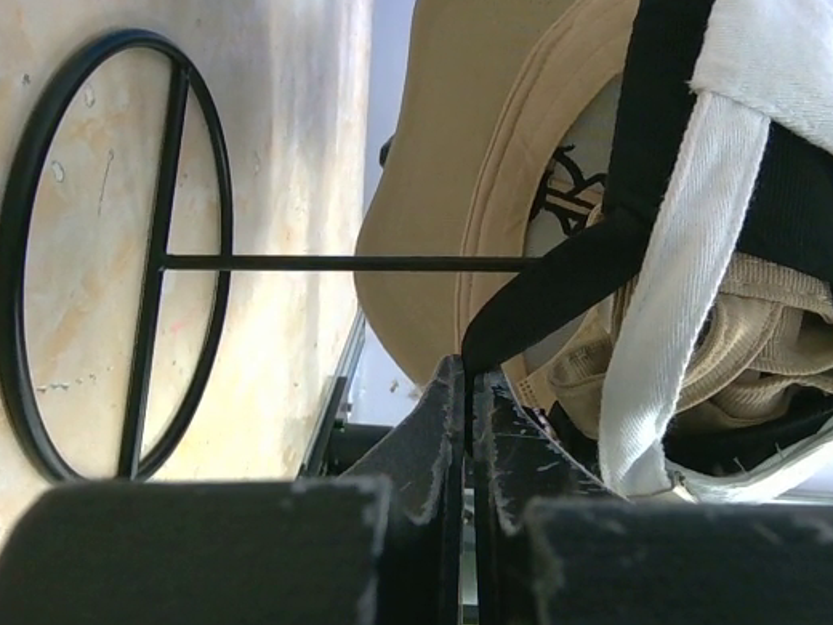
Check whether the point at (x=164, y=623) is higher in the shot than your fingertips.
no
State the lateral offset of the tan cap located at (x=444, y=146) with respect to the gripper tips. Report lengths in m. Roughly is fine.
0.01 metres left
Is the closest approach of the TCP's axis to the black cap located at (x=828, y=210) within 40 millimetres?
no
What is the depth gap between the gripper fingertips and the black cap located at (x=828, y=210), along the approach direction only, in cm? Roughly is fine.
3 centimetres
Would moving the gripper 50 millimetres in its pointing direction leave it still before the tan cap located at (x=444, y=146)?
yes
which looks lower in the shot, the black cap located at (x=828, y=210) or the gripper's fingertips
the gripper's fingertips
